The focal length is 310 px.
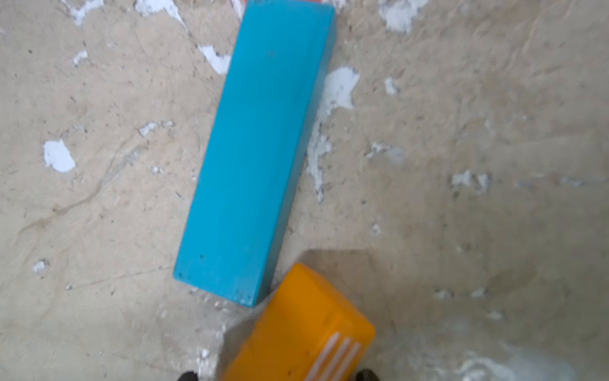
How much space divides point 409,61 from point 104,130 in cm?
11.7

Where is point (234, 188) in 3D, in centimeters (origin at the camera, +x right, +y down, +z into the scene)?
(-2.2, 0.0, 9.5)

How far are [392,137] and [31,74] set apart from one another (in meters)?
0.153

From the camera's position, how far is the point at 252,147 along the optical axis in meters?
0.096

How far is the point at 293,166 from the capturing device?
0.097 meters

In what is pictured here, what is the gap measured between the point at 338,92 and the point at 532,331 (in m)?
0.091

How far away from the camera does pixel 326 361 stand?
7.8cm

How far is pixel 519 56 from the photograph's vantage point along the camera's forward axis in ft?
0.352

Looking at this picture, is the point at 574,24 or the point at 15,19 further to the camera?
the point at 15,19

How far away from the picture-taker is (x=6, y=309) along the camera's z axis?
11.4cm

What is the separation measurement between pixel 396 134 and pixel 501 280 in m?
0.052

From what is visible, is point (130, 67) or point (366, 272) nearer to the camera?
point (366, 272)

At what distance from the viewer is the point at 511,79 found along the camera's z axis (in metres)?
0.106

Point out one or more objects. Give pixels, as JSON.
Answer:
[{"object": "yellow-orange bar", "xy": [293, 333]}]

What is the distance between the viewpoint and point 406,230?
0.337 ft

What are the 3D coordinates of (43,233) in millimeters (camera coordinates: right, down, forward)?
(-108, 17, 116)

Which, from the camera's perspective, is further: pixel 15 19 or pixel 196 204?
pixel 15 19

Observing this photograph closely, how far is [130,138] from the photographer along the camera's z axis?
11.8 centimetres
